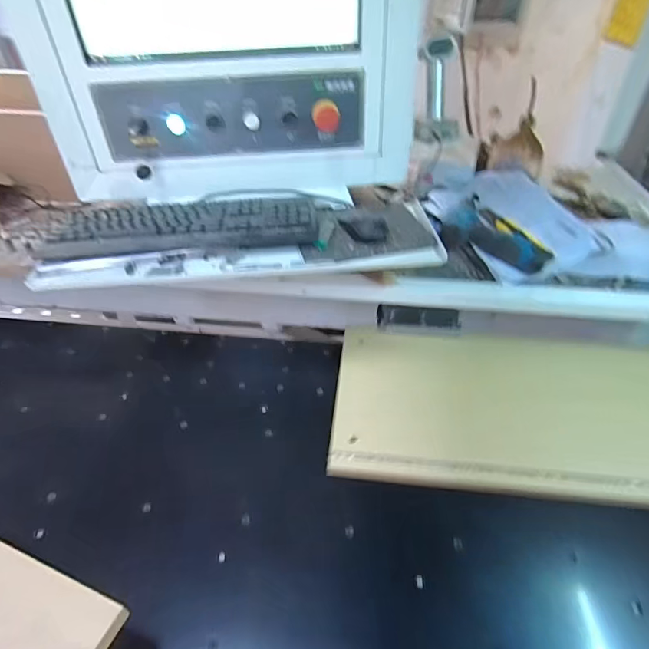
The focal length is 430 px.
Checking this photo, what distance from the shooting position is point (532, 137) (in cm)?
91.8

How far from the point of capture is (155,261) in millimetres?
681

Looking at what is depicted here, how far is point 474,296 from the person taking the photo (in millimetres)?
793

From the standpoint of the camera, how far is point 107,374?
2.647ft

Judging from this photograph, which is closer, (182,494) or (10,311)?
(182,494)

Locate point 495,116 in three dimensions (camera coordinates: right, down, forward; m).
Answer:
(0.959, -1.170, 2.415)

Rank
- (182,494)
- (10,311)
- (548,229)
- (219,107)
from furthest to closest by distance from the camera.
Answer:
(10,311)
(548,229)
(219,107)
(182,494)

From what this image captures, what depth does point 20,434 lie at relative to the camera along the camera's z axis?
27.42 inches

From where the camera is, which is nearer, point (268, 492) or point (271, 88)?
point (268, 492)

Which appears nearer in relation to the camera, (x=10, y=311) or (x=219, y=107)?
(x=219, y=107)

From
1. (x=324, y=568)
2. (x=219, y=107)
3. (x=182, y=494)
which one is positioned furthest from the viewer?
(x=219, y=107)

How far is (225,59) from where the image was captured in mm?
722

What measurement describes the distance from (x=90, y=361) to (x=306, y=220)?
50.0 centimetres

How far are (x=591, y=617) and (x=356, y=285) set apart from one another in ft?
1.876

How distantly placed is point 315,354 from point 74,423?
0.428m

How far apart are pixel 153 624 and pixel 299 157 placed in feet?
2.407

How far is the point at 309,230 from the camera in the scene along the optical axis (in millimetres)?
720

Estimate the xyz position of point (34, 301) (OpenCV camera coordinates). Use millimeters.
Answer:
(-884, -71, 1312)

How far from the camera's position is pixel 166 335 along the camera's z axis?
886mm

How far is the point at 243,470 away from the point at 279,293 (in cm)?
32.3

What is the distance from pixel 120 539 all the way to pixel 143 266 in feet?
1.278

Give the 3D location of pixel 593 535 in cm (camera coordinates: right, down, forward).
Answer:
(35.2, 27.6, 56.3)

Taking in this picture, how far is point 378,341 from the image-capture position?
0.862 metres
